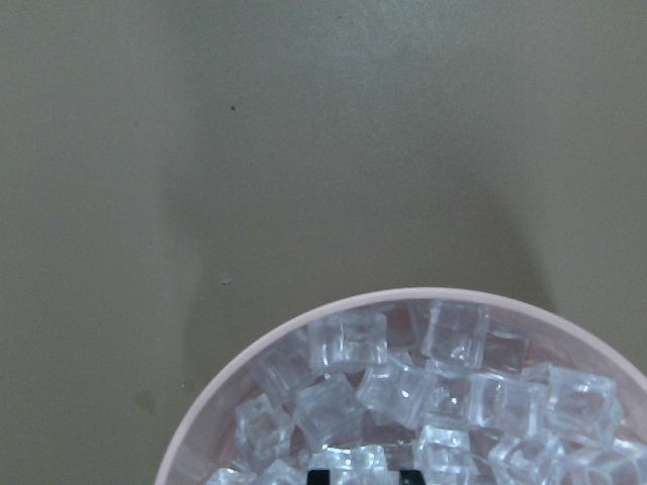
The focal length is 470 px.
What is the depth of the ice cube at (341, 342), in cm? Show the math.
Real size ≈ 2.9 cm
Endpoints: (308, 344), (385, 340)
Size in the image = √((385 - 308)² + (344 - 340)²) = 77 px
Depth = focal length × real size / size in the image = 470 × 2.9 / 77 = 17.7 cm
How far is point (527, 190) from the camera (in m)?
0.248
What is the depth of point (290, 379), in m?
0.186
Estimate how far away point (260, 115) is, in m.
0.254
